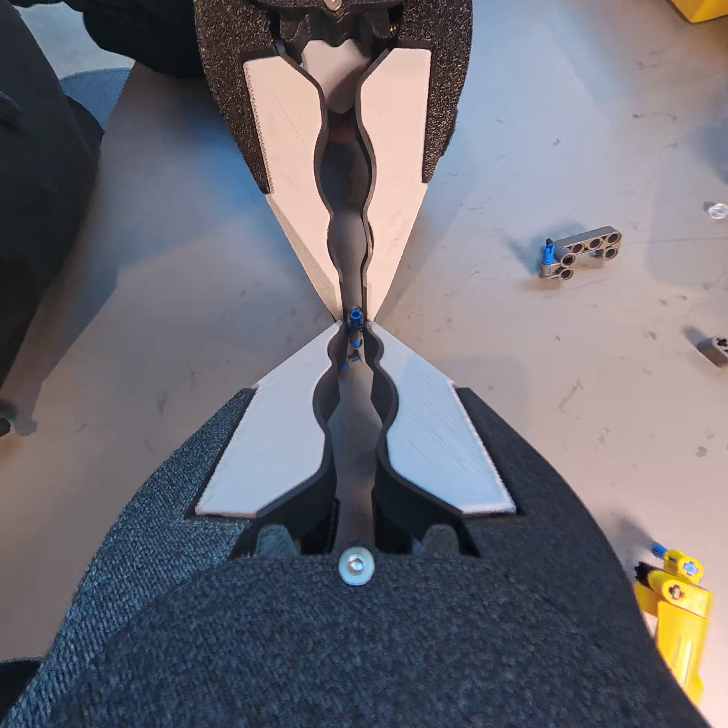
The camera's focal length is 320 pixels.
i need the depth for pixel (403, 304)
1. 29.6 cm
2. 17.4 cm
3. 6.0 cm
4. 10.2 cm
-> 2. 17.4 cm
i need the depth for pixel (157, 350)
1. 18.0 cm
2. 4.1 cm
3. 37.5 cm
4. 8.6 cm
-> 1. 18.0 cm
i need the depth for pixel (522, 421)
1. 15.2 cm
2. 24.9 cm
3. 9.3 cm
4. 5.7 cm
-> 1. 15.2 cm
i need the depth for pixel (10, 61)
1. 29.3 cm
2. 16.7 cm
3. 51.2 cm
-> 2. 16.7 cm
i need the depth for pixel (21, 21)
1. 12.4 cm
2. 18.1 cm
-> 2. 18.1 cm
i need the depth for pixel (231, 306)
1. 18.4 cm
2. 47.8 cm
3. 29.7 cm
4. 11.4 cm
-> 1. 18.4 cm
